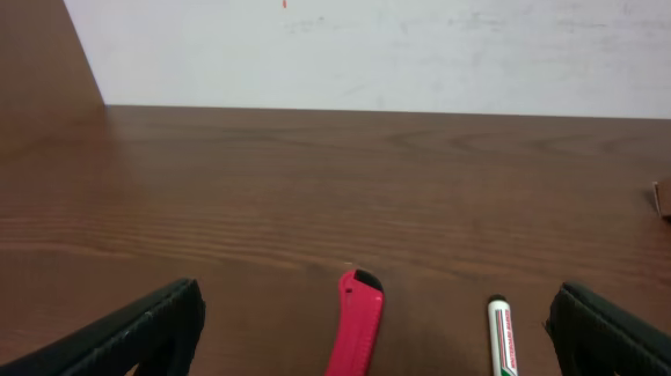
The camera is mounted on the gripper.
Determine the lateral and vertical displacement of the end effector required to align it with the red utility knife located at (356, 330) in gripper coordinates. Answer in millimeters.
12mm left, 149mm down

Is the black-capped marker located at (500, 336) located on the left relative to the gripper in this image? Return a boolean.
False

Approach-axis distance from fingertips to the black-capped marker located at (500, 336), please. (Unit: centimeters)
11.1cm

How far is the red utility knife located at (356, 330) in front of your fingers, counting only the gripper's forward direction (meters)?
0.118m

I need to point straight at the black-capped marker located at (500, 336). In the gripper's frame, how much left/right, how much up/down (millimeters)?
88mm right, 146mm down

